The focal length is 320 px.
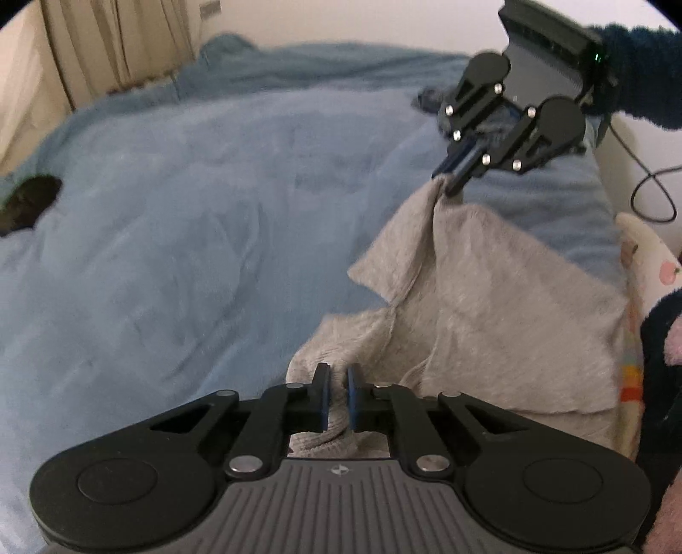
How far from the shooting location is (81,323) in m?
0.272

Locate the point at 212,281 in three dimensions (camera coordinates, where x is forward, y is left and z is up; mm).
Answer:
(290, 123, 18)

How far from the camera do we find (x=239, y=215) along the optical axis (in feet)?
1.110

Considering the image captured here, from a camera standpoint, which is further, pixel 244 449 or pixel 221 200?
pixel 221 200

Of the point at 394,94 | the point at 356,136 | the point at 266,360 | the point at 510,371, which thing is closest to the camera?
the point at 510,371

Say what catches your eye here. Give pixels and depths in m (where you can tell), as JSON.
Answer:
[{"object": "grey ribbed garment", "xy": [490, 307], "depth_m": 0.209}, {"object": "black cable", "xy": [652, 192]}, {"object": "curtain", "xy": [107, 43]}, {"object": "blue blanket", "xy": [192, 213], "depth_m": 0.351}]

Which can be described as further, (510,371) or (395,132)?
(395,132)

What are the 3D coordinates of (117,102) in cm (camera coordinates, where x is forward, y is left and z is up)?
(88.8, 93.2, 82.3)

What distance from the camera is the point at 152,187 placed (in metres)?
0.411

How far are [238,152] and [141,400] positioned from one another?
363mm

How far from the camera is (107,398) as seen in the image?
21.6cm

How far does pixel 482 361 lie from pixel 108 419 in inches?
11.62

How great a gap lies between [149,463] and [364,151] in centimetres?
40.8

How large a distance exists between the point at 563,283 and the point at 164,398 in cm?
34.2

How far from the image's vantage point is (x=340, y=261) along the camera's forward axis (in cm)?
28.7

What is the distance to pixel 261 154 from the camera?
0.407m

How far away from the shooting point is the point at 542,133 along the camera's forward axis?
18.6 cm

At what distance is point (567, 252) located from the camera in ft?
0.854
